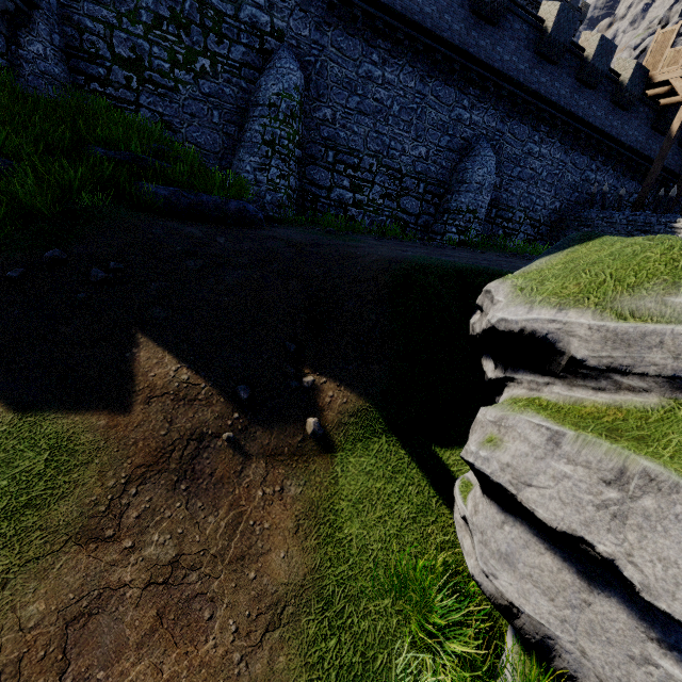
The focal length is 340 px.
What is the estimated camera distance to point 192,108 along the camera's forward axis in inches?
514

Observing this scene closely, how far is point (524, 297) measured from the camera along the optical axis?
365 cm

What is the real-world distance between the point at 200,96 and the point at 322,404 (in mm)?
13475

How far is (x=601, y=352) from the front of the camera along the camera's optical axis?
3.03m

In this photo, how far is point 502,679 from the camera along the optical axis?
12.1ft

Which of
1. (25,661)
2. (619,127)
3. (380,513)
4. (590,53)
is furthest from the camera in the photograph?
(619,127)

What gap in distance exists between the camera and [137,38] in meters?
11.8

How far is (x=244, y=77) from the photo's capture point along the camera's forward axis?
1323cm

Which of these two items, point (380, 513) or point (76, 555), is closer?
point (76, 555)

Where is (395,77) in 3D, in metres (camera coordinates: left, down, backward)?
(-2.41, -11.60, -15.00)

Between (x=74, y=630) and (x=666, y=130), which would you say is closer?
(x=74, y=630)

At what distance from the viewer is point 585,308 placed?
10.4ft

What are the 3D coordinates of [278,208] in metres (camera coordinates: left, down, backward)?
(2.53, -5.37, -13.81)

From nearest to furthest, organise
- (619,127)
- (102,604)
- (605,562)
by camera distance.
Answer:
(605,562) → (102,604) → (619,127)

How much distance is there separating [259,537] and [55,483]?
8.28ft

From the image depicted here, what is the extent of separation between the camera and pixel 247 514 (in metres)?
4.68

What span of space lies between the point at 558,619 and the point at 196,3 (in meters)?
18.3

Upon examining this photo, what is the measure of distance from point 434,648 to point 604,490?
3147 mm

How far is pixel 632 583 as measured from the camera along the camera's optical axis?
2.38m

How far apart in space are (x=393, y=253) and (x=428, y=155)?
1082 centimetres

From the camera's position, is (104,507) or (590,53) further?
(590,53)

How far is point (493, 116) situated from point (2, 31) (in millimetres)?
18851

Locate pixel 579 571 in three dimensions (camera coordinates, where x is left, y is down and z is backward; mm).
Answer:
(-2098, 2032, -3004)
